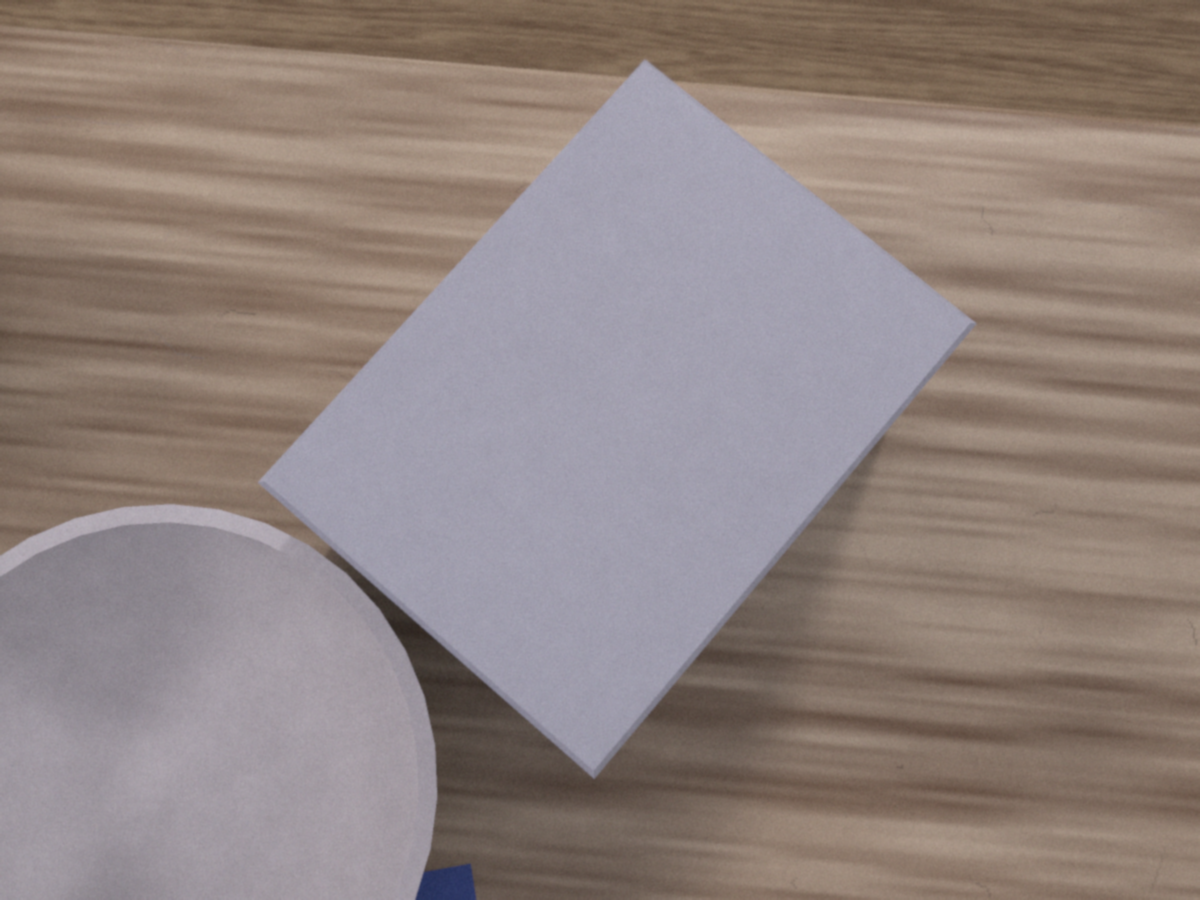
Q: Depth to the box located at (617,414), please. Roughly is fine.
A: From the lens, the box located at (617,414) is about 214 mm away.
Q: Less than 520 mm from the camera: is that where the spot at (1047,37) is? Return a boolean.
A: False
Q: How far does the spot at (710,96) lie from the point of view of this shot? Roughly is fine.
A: The spot at (710,96) appears at a camera distance of 293 mm.
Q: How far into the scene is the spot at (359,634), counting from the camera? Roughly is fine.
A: Relative to the camera, the spot at (359,634) sits at a depth of 252 mm.
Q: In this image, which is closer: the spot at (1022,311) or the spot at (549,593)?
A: Out of the spot at (1022,311) and the spot at (549,593), closest to the camera is the spot at (549,593).
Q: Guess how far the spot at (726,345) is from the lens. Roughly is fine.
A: The estimated depth of the spot at (726,345) from the camera is 216 mm.
